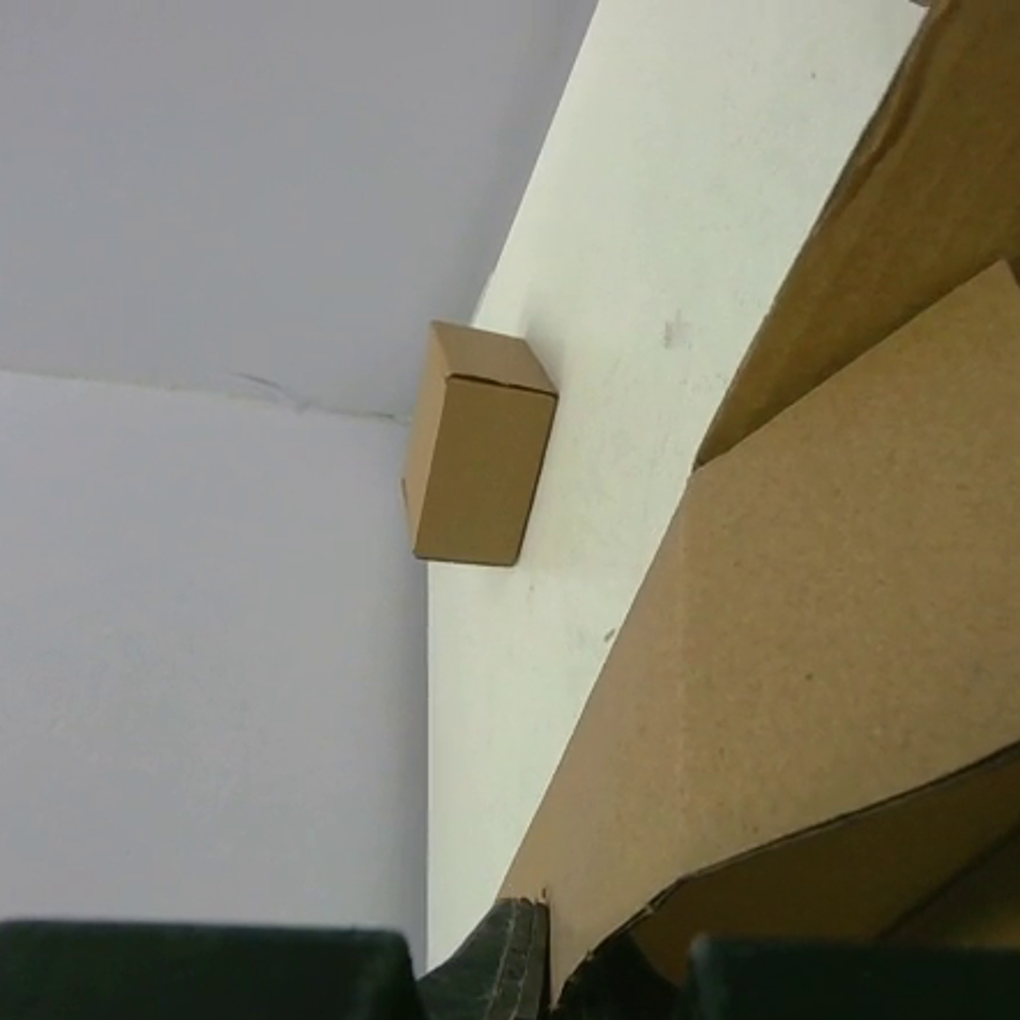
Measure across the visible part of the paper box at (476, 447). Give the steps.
True span ≈ 13.2 cm
Opposite edges: (455, 560), (499, 334)
Span in the image = √((499 − 455)² + (560 − 334)²) = 230 px
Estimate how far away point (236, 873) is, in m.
0.705
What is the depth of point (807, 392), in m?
0.107
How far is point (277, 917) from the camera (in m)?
0.701
